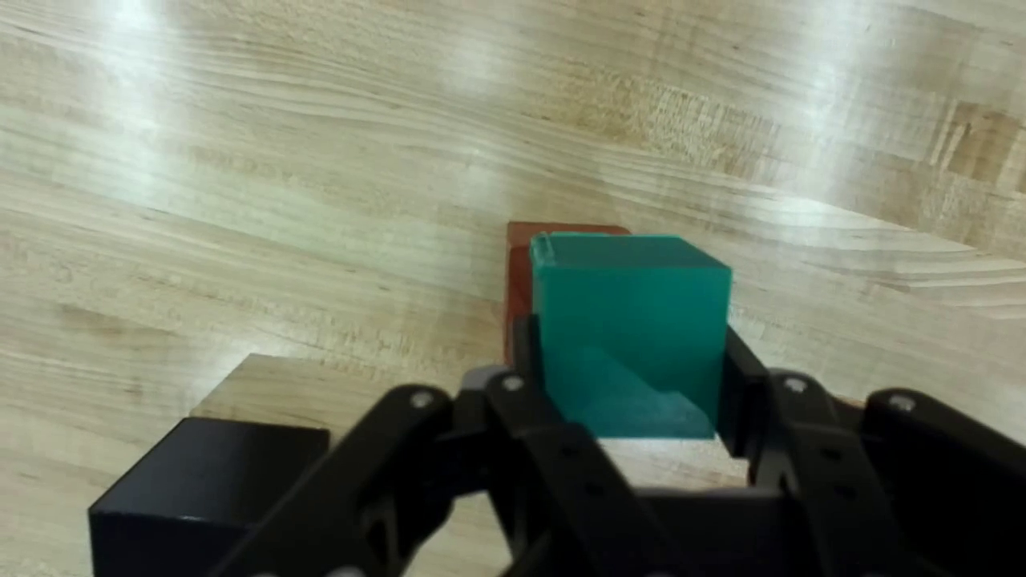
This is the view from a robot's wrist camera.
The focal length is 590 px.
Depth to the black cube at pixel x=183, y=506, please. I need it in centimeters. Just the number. 21.1
